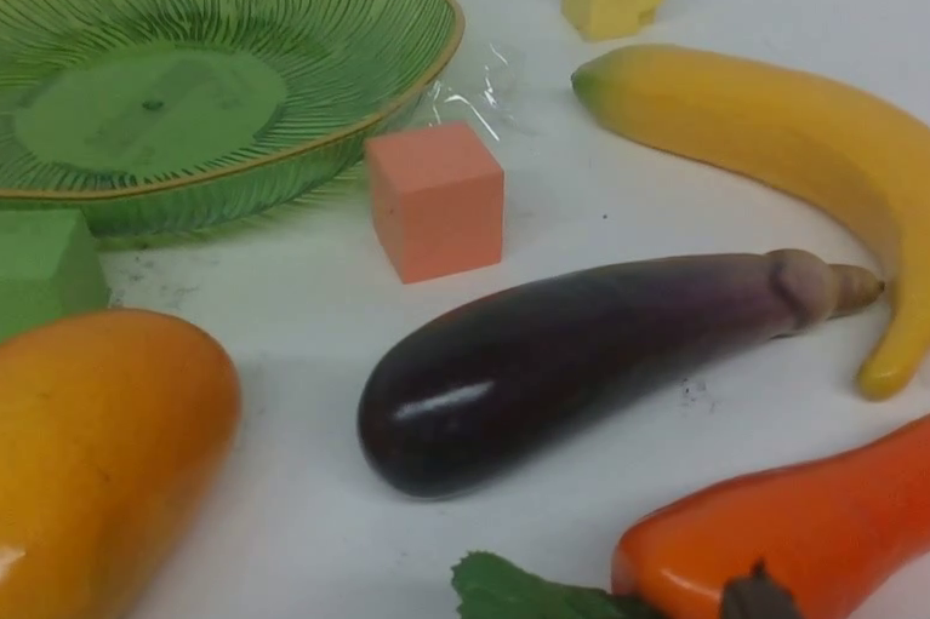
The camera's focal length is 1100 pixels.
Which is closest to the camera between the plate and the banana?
The banana is closest.
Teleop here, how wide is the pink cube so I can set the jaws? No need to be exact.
Just about 4 cm.
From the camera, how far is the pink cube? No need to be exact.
About 33 cm from the camera.
